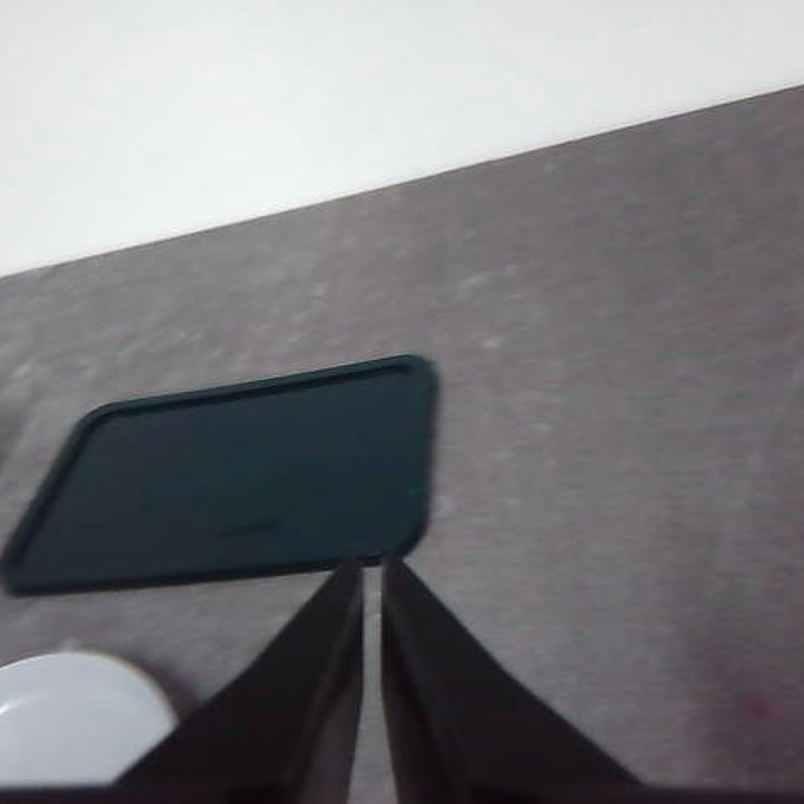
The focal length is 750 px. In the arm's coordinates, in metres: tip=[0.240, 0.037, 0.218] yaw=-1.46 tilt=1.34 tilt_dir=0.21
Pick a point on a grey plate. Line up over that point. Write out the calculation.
Grey plate: at (12, 731)
Where the gripper would land: below the picture
Gap right in the picture: about -0.244 m
Gap up in the picture: about 0.119 m
Picture right, in the arm's axes = (cos(yaw), sin(yaw)) = (cos(-1.46), sin(-1.46)) = (0.111, -0.994)
Picture up, in the arm's axes = (-sin(yaw), cos(yaw)) = (0.994, 0.111)
Move = gap right * picture right + gap up * picture up = -0.244 * (0.111, -0.994) + 0.119 * (0.994, 0.111) = (0.091, 0.256) m
Target = tip + move = (0.240, 0.037) + (0.091, 0.256) = (0.331, 0.293) m
Distance to move = sqrt(0.091^2 + 0.256^2) = 0.272 m
Lined up before moving (within 0.02 m)? 0.272 >= 0.02, so no
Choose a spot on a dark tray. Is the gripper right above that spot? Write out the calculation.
Dark tray: at (230, 478)
Where the gripper would land: below the picture
Gap right in the picture: about -0.152 m
Gap up in the picture: about 0.259 m
Picture right, in the arm's axes = (cos(yaw), sin(yaw)) = (cos(-1.46), sin(-1.46)) = (0.111, -0.994)
Picture up, in the arm's axes = (-sin(yaw), cos(yaw)) = (0.994, 0.111)
Move = gap right * picture right + gap up * picture up = -0.152 * (0.111, -0.994) + 0.259 * (0.994, 0.111) = (0.241, 0.180) m
Target = tip + move = (0.240, 0.037) + (0.241, 0.180) = (0.481, 0.217) m
Distance to move = sqrt(0.241^2 + 0.180^2) = 0.301 m
Lined up (within 0.02 m)? 0.301 >= 0.02, so no
